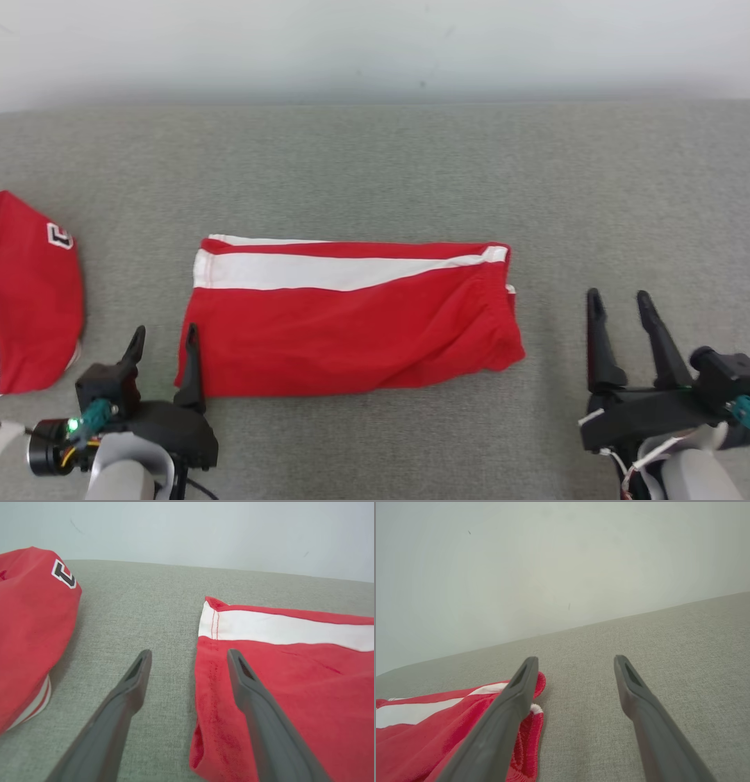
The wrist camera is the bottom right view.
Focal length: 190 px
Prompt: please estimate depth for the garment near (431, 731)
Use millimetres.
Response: 205 mm.

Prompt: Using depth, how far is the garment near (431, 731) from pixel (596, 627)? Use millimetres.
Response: 285 mm.

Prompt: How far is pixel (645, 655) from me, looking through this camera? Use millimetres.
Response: 237 mm.

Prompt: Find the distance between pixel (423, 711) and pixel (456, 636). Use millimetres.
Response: 423 mm.

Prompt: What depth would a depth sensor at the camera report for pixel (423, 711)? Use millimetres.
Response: 251 mm.

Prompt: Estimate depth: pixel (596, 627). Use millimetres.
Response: 364 mm.

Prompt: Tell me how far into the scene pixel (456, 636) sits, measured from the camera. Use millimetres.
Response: 631 mm.

